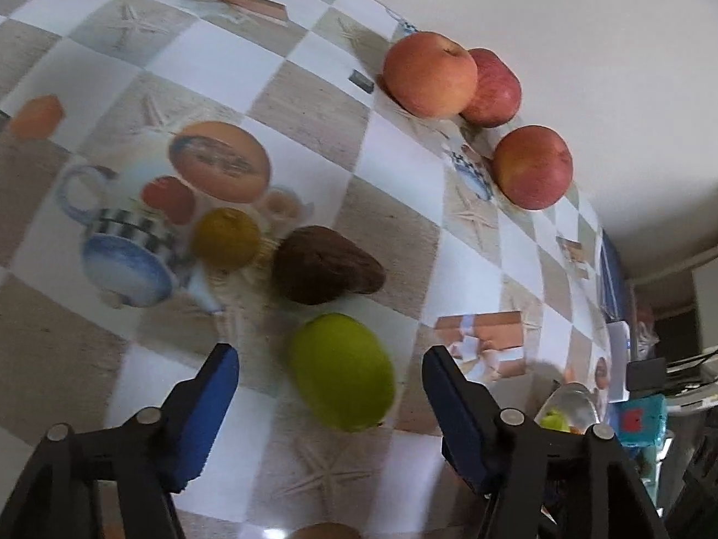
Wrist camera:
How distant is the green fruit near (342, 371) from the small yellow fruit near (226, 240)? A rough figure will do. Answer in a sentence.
The distance of the small yellow fruit near (226, 240) from the green fruit near (342, 371) is about 0.07 m.
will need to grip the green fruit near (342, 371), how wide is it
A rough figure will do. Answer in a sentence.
Side to side, the width of the green fruit near (342, 371) is about 0.04 m.
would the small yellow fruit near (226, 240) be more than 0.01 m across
yep
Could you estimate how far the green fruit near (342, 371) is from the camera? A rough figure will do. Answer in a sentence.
The camera is separated from the green fruit near (342, 371) by 0.12 m.
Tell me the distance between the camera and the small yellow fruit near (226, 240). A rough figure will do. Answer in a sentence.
Looking through the camera, the small yellow fruit near (226, 240) is about 0.12 m away.
